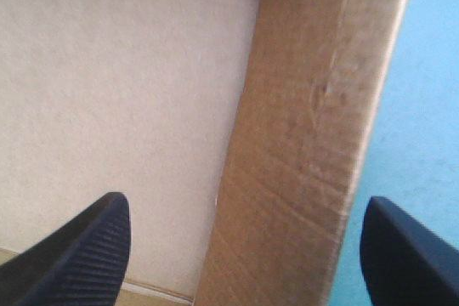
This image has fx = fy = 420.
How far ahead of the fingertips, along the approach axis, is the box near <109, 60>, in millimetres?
About 132 mm, forward only.
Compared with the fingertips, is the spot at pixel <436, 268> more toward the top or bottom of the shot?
The spot at pixel <436, 268> is closer to the bottom edge than the fingertips.
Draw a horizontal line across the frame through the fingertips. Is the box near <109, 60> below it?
No.
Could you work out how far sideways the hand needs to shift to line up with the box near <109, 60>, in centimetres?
For the box near <109, 60>: 7.7 cm to the left.
